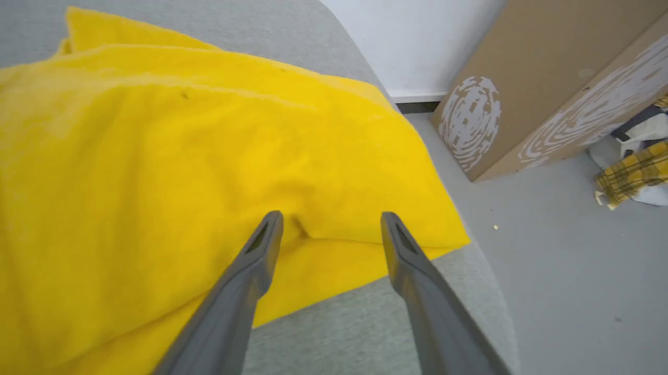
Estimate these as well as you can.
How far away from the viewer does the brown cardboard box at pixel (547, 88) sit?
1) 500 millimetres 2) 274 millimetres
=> 1
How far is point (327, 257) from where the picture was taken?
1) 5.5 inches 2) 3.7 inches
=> 1
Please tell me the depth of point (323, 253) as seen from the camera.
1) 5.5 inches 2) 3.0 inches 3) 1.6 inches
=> 1
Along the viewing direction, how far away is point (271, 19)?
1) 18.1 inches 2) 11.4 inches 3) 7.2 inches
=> 2
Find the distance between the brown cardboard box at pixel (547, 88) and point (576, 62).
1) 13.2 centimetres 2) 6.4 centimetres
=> 2
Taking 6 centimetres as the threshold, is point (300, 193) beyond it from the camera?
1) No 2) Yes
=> 2
